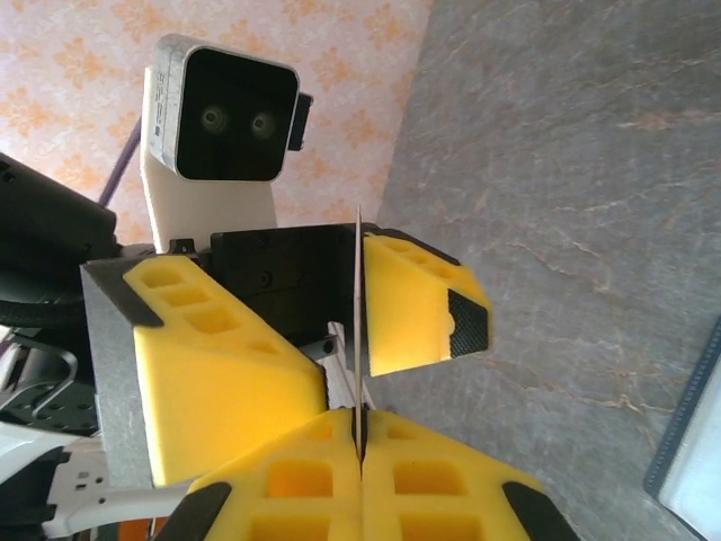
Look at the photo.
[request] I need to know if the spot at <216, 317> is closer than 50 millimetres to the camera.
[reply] no
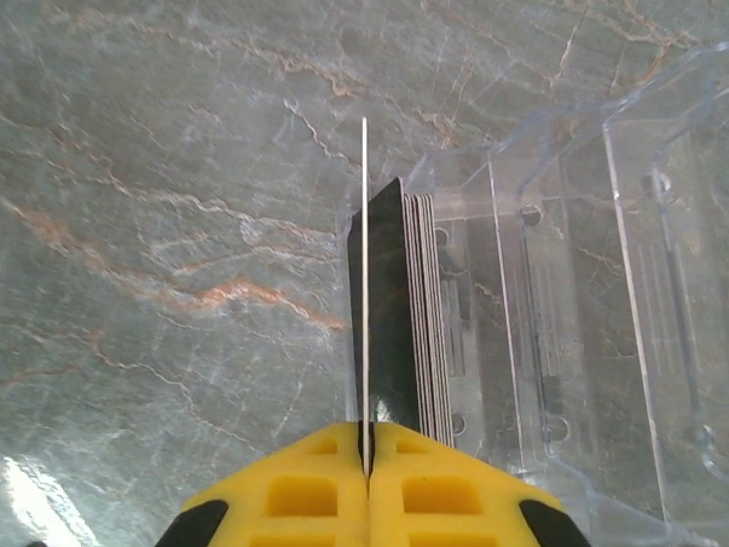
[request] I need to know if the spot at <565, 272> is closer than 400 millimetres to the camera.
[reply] yes
